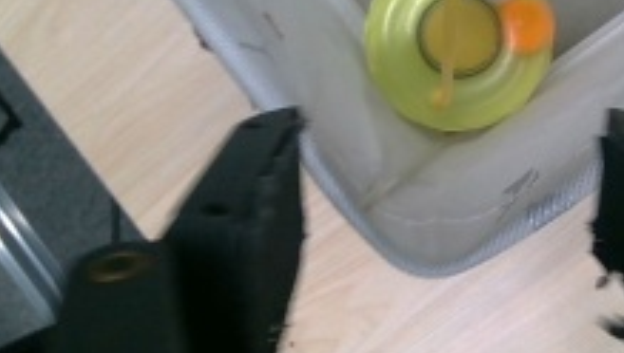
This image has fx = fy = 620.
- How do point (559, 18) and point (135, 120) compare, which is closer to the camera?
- Point (559, 18).
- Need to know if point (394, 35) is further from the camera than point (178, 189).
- No.
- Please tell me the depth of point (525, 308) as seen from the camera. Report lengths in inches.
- 13.6 inches.
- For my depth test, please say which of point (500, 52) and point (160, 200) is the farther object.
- Point (160, 200).
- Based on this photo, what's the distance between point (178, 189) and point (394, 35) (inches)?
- 7.0 inches.
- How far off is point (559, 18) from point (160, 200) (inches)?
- 10.1 inches.
